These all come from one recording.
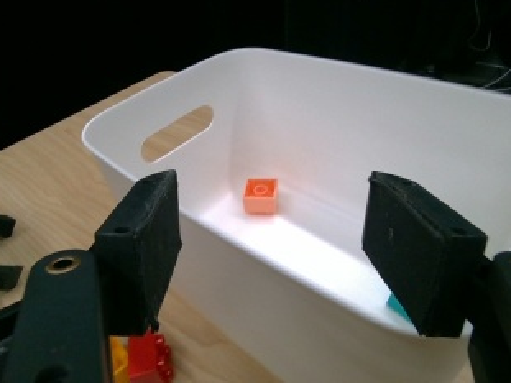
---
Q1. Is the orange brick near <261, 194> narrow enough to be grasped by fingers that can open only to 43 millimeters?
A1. Yes

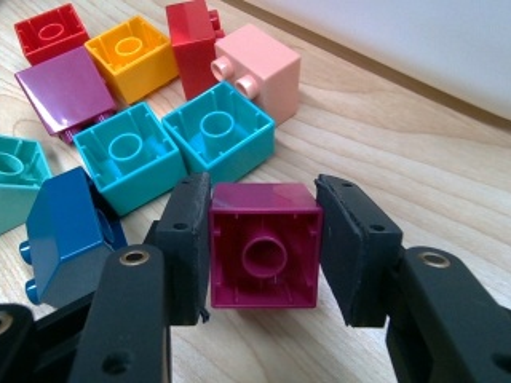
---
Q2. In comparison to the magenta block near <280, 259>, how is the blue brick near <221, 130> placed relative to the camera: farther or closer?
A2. Farther

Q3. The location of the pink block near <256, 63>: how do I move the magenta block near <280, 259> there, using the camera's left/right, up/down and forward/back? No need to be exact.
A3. Left 4 millimeters, then up 67 millimeters, then forward 41 millimeters

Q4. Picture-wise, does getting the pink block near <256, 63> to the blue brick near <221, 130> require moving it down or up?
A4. Down

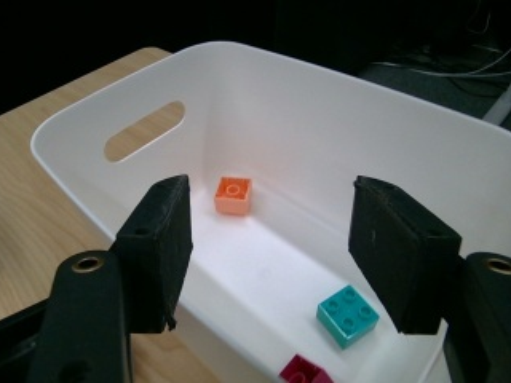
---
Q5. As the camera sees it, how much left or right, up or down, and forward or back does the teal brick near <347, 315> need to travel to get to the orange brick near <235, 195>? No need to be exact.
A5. Left 82 millimeters, then up 85 millimeters, then forward 85 millimeters

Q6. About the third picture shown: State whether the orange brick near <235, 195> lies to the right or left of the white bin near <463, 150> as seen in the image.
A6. Left

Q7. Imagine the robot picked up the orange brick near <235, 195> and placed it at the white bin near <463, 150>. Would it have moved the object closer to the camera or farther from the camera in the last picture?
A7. Closer

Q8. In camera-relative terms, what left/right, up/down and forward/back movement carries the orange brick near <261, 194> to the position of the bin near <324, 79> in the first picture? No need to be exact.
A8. Right 48 millimeters, then up 95 millimeters, then back 60 millimeters

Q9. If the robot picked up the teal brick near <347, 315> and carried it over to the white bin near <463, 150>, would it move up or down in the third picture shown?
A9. Up

